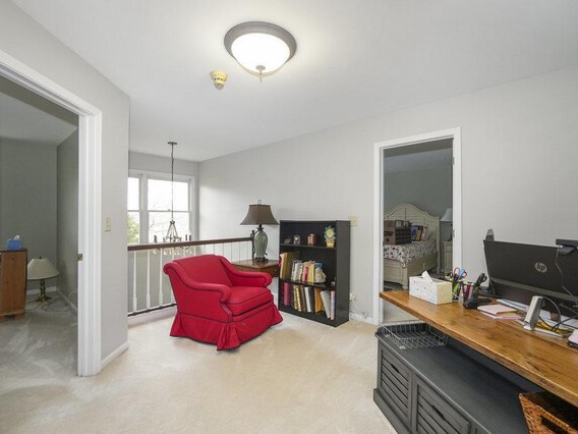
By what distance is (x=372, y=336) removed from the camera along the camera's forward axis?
3001 mm

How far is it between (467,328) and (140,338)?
3.04 metres

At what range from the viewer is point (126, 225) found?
111 inches

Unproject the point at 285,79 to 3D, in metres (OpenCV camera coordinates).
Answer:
(-0.03, -1.20, 2.47)

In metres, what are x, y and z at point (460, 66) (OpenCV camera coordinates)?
(1.37, -1.19, 2.19)

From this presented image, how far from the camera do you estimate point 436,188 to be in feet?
21.5

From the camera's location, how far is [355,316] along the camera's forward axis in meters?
3.47

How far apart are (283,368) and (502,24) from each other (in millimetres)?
2910

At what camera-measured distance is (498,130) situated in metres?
2.45

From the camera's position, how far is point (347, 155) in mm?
3556

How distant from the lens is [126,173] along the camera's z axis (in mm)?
2770

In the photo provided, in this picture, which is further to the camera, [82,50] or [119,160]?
[119,160]

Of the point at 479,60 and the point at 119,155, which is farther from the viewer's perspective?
the point at 119,155

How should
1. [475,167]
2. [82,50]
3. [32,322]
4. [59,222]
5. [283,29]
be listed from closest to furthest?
[283,29]
[82,50]
[475,167]
[32,322]
[59,222]

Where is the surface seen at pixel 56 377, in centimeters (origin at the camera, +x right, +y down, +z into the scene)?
(-184, 127, 231)

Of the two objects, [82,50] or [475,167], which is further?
[475,167]

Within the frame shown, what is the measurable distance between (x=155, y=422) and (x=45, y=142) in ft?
16.2

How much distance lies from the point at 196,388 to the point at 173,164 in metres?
4.63

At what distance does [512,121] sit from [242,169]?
3.87m

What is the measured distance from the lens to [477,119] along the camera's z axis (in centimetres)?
257

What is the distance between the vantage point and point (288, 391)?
2.07m

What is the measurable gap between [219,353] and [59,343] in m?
1.68

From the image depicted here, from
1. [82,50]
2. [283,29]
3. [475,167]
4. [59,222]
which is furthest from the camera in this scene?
[59,222]
